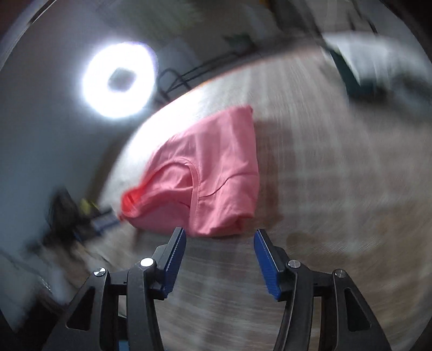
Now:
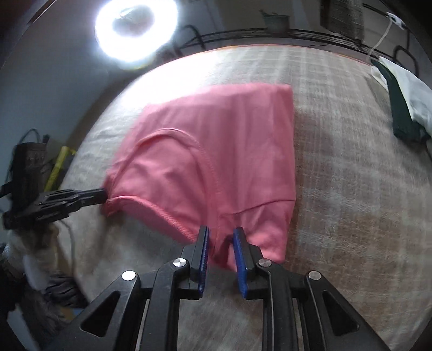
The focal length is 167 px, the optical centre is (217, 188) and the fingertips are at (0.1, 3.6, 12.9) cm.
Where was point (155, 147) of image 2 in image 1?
[165, 174]
